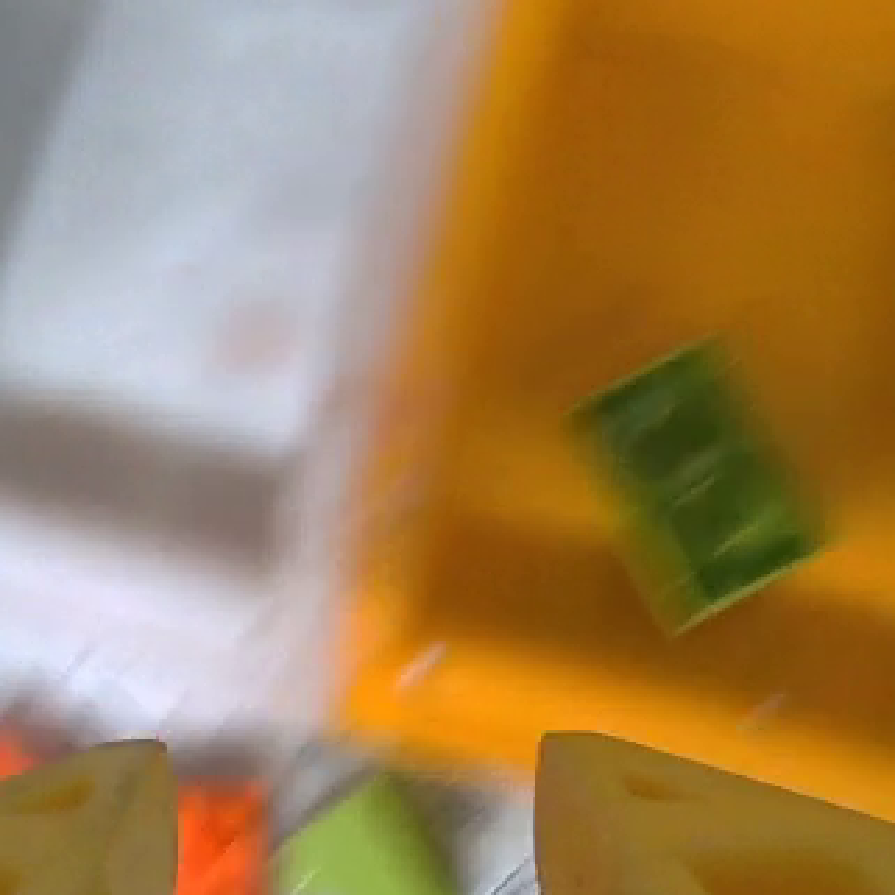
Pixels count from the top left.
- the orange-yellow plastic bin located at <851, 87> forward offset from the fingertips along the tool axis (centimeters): 18
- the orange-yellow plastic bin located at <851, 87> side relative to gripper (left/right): right
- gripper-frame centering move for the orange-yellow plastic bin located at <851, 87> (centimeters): right by 12, up by 3
